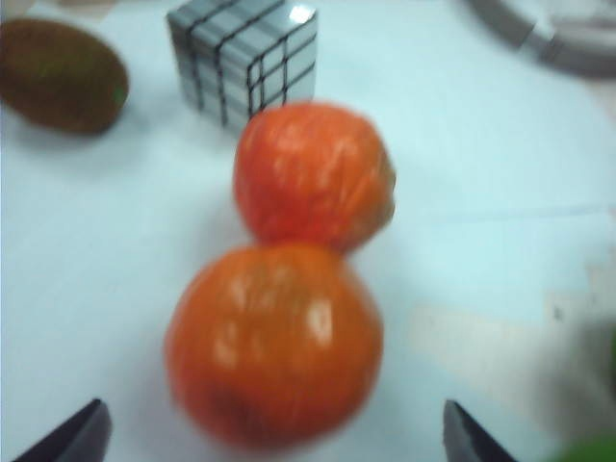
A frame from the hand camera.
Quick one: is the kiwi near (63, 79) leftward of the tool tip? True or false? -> true
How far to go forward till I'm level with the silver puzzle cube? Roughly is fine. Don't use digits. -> one hundred sixty-three millimetres
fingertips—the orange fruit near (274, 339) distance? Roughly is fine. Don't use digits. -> thirty-three millimetres
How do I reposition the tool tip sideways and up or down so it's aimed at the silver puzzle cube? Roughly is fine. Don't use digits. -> left: twenty-seven millimetres / up: fifty-two millimetres
